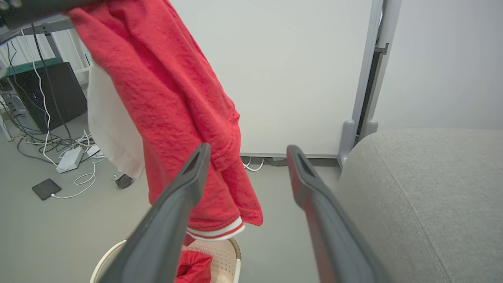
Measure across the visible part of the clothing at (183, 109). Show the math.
Actual size ≈ 7.2 cm
Edge pixels: (138, 129), (223, 92)
Size in pixels = √((223 − 138)² + (129 − 92)²) = 93 px
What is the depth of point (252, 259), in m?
0.55
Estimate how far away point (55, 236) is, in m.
0.66
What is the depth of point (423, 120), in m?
0.67
